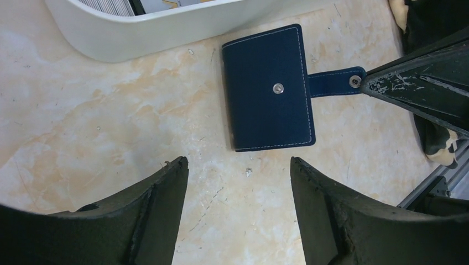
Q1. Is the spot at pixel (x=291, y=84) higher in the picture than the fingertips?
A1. yes

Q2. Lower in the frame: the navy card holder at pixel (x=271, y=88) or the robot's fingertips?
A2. the robot's fingertips

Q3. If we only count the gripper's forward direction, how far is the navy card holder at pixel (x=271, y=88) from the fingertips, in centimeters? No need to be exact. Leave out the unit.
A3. 8

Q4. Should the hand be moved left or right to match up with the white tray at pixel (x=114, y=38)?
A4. left

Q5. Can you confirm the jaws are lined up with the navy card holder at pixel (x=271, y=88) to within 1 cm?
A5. no

